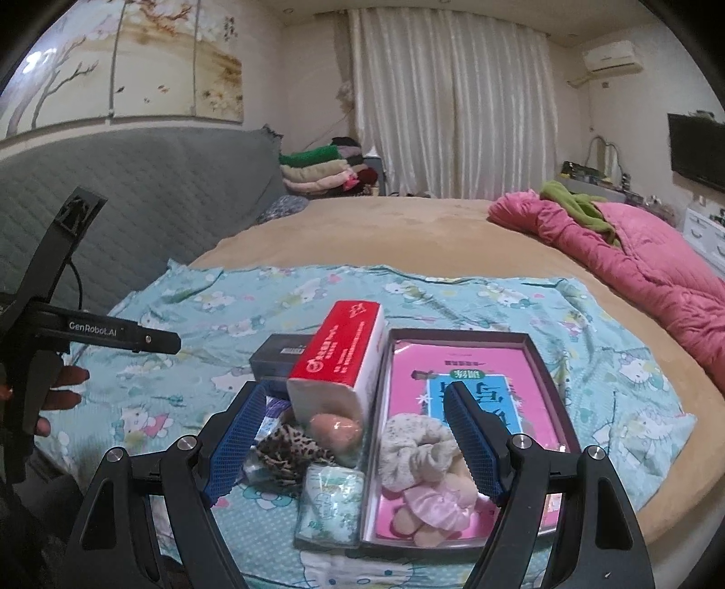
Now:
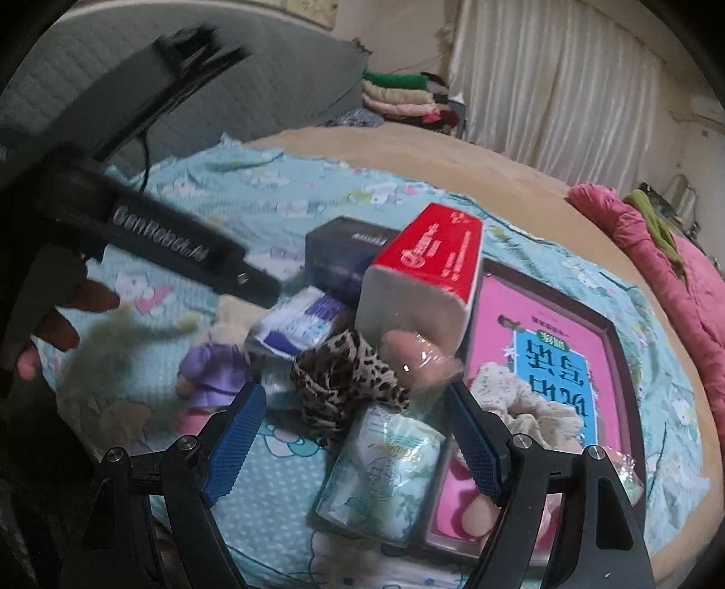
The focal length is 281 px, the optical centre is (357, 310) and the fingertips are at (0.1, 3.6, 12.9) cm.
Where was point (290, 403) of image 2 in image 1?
[265, 475]
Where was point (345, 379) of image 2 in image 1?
[289, 453]
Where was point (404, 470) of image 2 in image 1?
[339, 499]
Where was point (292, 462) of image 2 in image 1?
[276, 511]
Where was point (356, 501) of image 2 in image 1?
[314, 523]
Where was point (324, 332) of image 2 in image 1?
[274, 426]
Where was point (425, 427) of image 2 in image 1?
[348, 471]
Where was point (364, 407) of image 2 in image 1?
[306, 466]
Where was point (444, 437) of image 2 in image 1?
[365, 474]
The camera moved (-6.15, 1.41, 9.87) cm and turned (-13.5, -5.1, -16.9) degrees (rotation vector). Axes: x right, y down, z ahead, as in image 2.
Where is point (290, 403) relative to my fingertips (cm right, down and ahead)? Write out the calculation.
Same point in image 1: (265, 475)
Lens distortion: too large to triangulate
Depth by eye ≈ 17.9 cm
Right of the camera ≈ -4.6 cm
Down from the camera ≈ 6.3 cm
Offset = (right, down, depth) − fingertips = (-4.6, 6.3, 17.9) − (0.1, 3.6, 12.9) = (-4.7, 2.7, 5.0) cm
Between the fingers? no
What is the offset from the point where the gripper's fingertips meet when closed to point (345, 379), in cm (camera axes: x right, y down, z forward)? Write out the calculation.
Same point in image 1: (289, 453)
Lens distortion: too large to triangulate
Depth by eye ≈ 15.6 cm
Right of the camera = (x − centre x) × depth ÷ focal length = (345 − 357) × 15.6 ÷ 281 = -0.7 cm
Down from the camera = (y − centre y) × depth ÷ focal length = (379 − 310) × 15.6 ÷ 281 = 3.8 cm
Offset = (right, down, depth) − fingertips = (-0.7, 3.8, 15.6) − (0.1, 3.6, 12.9) = (-0.8, 0.2, 2.7) cm
Between the fingers? no
